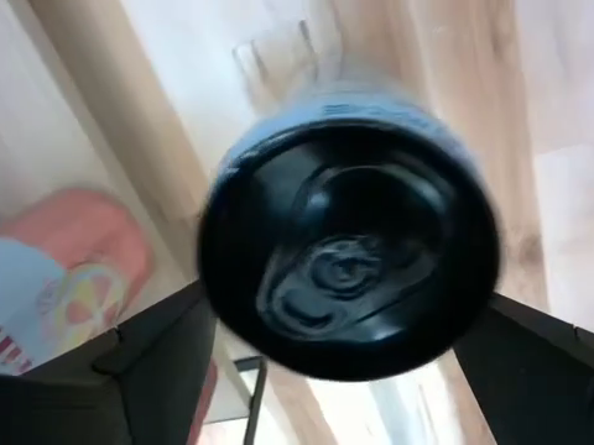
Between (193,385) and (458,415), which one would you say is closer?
(193,385)

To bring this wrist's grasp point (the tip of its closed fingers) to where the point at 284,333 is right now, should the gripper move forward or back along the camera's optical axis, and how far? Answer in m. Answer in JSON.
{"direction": "back", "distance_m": 0.026}

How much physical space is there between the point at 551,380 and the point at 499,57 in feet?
0.448

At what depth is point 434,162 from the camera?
0.073 metres

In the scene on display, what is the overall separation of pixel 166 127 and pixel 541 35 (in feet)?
0.534

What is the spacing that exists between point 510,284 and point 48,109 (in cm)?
23.6

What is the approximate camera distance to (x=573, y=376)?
0.063 metres

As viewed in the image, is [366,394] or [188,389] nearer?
[188,389]

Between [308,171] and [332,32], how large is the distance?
112 mm

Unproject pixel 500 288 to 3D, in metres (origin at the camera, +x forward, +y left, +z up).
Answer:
(0.209, -0.106, -0.035)

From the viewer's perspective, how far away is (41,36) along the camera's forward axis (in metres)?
0.163

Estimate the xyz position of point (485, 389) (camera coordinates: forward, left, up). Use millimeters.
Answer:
(87, -41, -37)

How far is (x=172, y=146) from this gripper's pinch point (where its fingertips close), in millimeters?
123

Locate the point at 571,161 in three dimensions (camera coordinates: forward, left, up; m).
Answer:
(0.175, -0.120, 0.027)

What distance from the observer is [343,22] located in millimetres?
162

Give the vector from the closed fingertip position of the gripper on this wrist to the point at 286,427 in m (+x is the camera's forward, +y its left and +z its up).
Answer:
(0.172, 0.016, -0.125)

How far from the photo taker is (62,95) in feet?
0.558

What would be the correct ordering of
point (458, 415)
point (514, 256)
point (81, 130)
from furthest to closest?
point (458, 415) → point (514, 256) → point (81, 130)

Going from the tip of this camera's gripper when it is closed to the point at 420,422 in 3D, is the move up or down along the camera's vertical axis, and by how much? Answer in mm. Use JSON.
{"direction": "down", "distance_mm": 112}

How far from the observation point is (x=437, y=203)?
0.250 ft

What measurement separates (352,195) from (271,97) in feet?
0.374

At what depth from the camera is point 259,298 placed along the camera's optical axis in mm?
83

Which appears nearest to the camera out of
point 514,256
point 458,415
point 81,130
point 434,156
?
point 434,156

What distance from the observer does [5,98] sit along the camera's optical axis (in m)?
0.171

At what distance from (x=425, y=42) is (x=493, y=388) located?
13.3cm

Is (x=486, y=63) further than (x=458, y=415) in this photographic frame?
No

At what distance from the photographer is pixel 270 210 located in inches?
3.09
